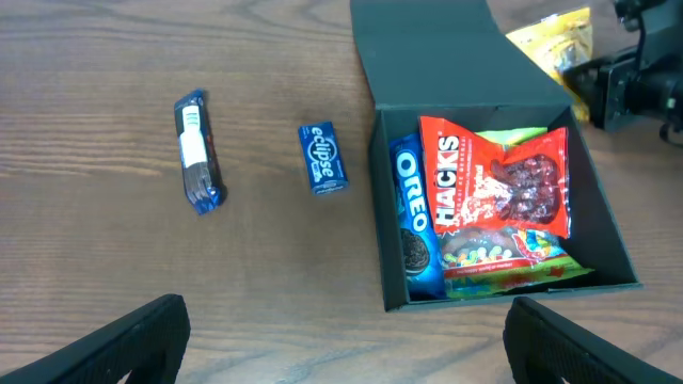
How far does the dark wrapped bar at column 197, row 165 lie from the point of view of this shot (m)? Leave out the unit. 0.354
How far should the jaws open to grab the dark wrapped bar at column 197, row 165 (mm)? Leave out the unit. 34
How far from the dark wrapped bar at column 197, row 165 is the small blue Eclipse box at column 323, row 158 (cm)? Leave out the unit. 12.9
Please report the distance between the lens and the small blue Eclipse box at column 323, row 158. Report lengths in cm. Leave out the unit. 36.8
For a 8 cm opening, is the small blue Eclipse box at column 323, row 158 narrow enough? Yes.
